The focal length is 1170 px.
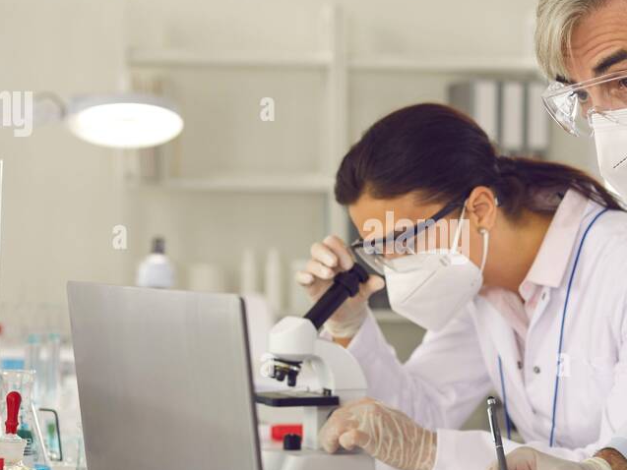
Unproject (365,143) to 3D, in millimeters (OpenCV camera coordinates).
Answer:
(93, -162, 2069)

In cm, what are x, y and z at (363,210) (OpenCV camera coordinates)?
(9, -4, 205)

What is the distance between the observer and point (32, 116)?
3.77 metres

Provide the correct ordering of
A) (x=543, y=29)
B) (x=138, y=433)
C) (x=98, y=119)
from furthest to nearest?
1. (x=98, y=119)
2. (x=543, y=29)
3. (x=138, y=433)

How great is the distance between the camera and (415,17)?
4597 mm

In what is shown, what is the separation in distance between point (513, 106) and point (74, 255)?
5.61 feet

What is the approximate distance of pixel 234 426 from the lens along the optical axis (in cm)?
87

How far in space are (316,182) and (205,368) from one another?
335cm

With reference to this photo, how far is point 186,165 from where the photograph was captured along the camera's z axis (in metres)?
4.45

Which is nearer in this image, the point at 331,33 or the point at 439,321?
the point at 439,321

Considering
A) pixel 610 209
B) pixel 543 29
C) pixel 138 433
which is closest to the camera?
pixel 138 433

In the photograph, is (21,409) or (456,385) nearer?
(21,409)

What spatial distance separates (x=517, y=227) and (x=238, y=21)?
268 cm

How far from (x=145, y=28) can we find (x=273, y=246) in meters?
0.94

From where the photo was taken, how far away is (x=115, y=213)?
4408 mm

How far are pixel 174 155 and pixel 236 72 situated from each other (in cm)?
39

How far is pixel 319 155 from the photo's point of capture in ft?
14.7

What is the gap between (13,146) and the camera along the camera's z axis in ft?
14.5

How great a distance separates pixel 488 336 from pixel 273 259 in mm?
2207

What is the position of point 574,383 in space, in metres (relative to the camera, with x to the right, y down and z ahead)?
(0.43, 0.25, 1.89)

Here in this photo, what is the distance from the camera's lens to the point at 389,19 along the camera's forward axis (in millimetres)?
4590

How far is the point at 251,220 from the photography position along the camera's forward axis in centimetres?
445

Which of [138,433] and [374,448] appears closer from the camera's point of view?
[138,433]
